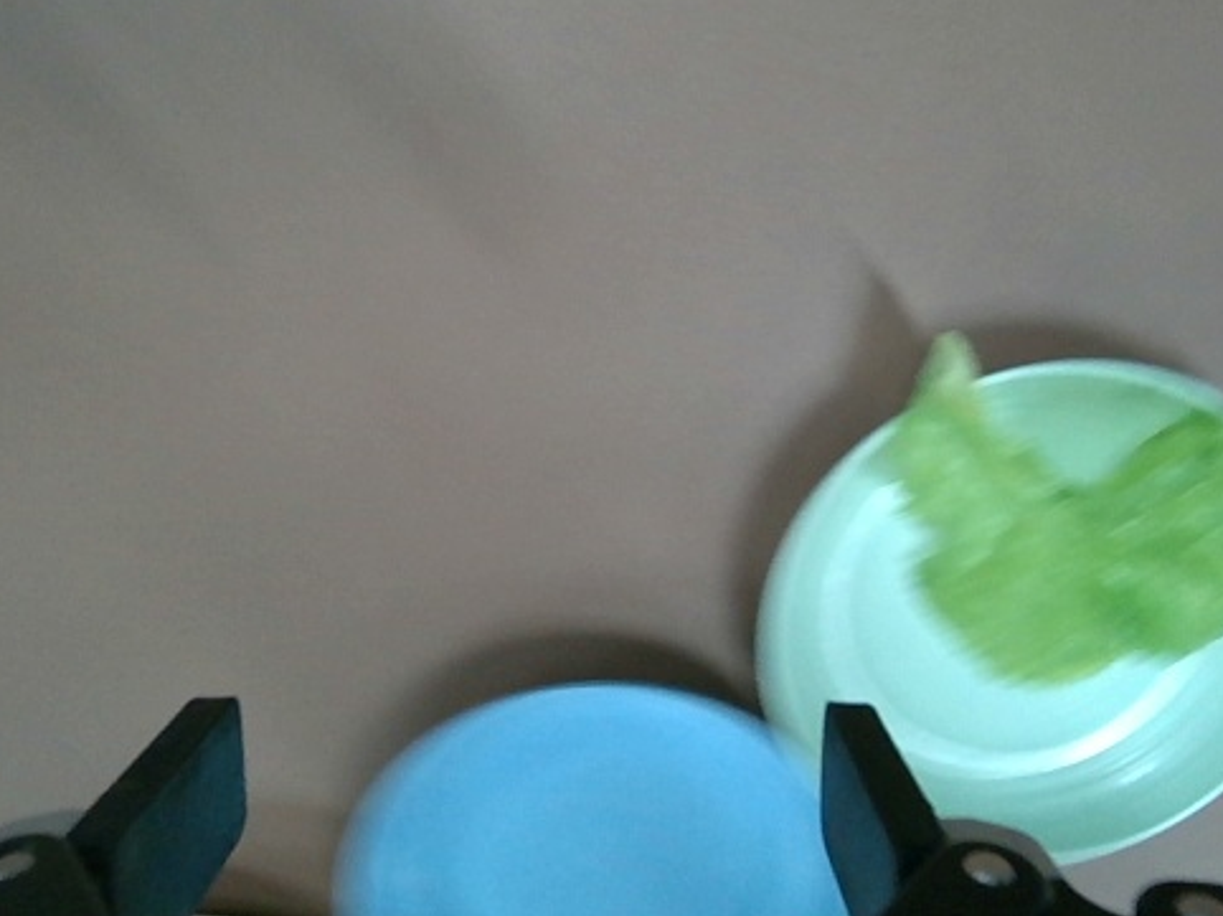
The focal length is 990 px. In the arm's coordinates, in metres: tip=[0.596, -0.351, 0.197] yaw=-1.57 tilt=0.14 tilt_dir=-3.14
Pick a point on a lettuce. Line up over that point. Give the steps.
Lettuce: at (1072, 541)
Where the gripper would land: (565, 433)
Gap right in the image ≈ 0.180 m
Gap up in the image ≈ -0.037 m
Image right, in the arm's axes = (cos(yaw), sin(yaw)) = (cos(-1.57), sin(-1.57)) = (0.001, -1.000)
Image up, in the arm's axes = (-sin(yaw), cos(yaw)) = (1.000, 0.001)
Move = gap right · image right + gap up · image up = 0.180 · (0.001, -1.000) + (-0.037) · (1.000, 0.001) = (-0.037, -0.180) m
New position = tip + move = (0.596, -0.351) + (-0.037, -0.180) = (0.559, -0.531) m
Length of the move = √((-0.037)² + (-0.180)²) = 0.184 m
Already lined up (within 0.02 m)? 0.184 ≥ 0.02, so no
